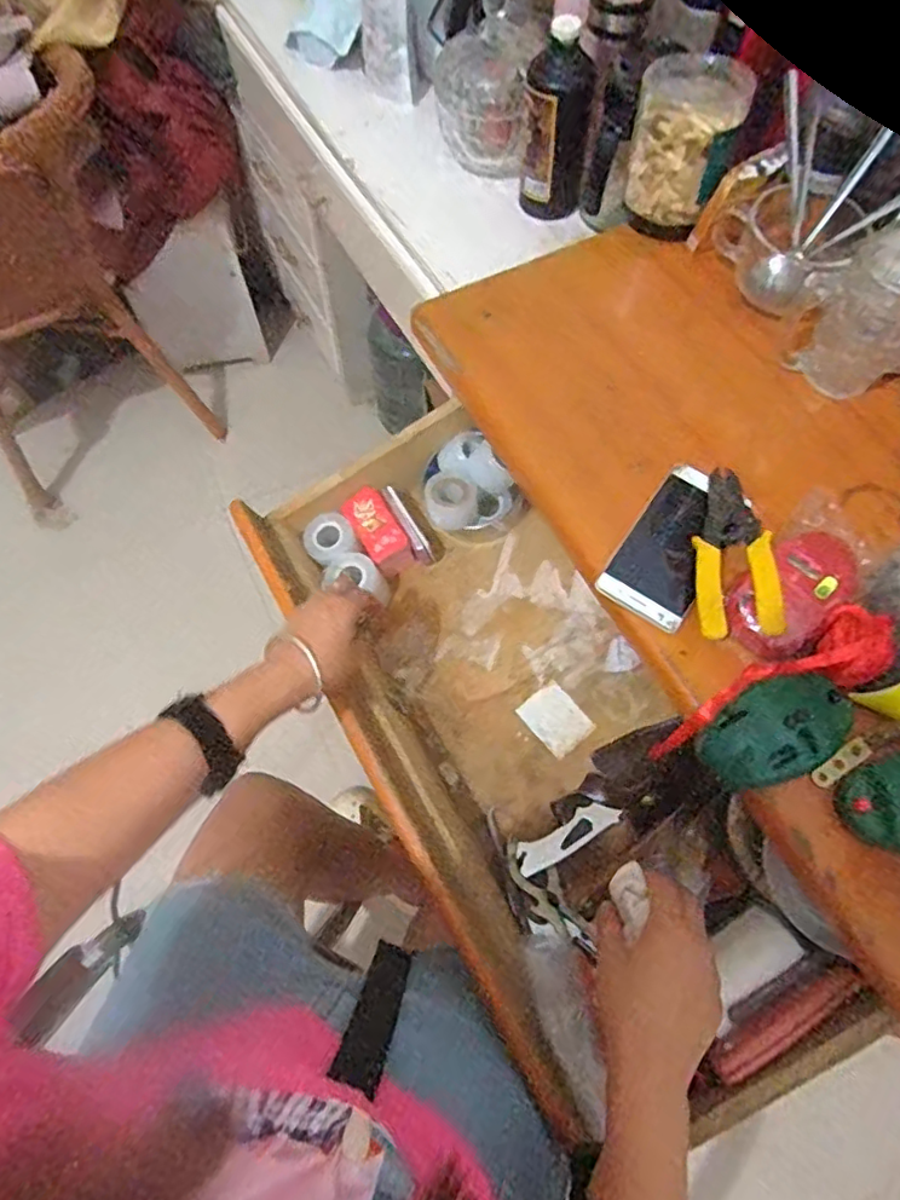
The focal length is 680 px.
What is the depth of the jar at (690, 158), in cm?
64.8
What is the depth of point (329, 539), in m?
0.715
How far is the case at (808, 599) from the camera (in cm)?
50.8
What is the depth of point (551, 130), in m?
0.699
